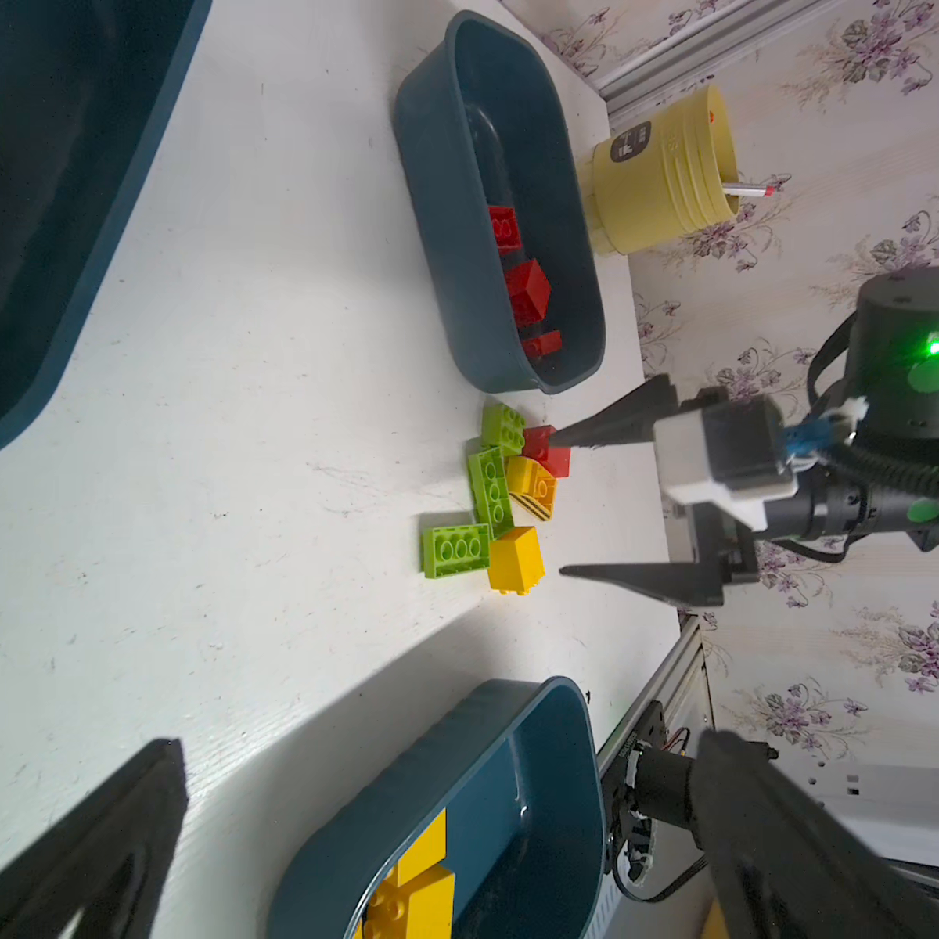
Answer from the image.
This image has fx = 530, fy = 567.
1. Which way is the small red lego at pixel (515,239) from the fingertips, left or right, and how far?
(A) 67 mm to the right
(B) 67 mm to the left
(A)
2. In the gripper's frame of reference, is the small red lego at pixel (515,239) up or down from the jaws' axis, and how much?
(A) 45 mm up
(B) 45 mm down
(A)
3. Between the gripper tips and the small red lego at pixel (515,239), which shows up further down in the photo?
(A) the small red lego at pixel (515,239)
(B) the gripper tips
(B)
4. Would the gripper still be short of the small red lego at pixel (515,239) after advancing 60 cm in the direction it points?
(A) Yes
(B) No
(B)
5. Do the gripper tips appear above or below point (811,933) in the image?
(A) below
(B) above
(B)
